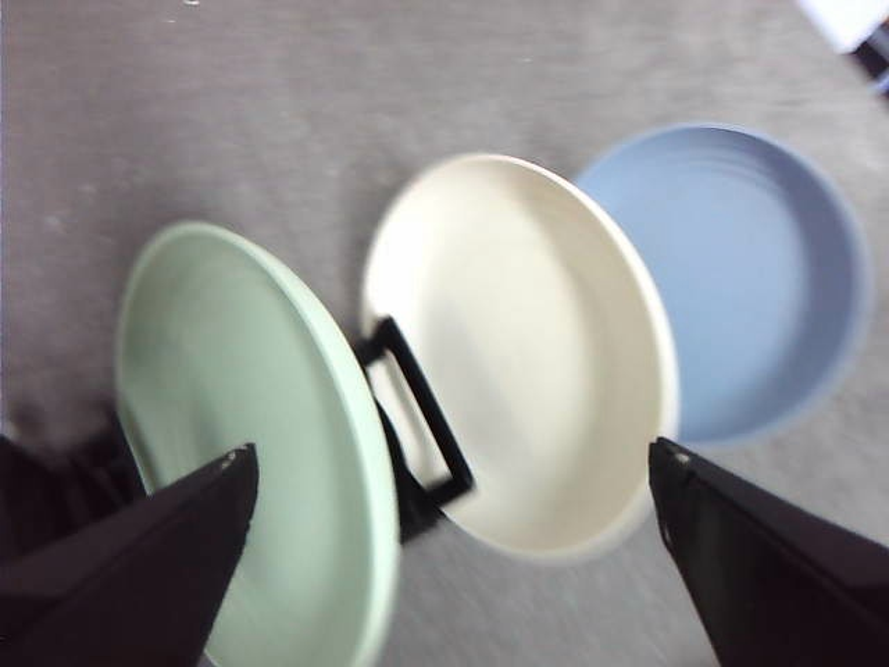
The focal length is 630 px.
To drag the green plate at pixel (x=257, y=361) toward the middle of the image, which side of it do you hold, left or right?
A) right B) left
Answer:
A
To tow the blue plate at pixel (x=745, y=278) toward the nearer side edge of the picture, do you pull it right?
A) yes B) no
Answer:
A
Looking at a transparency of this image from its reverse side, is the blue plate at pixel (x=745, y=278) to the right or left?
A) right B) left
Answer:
B
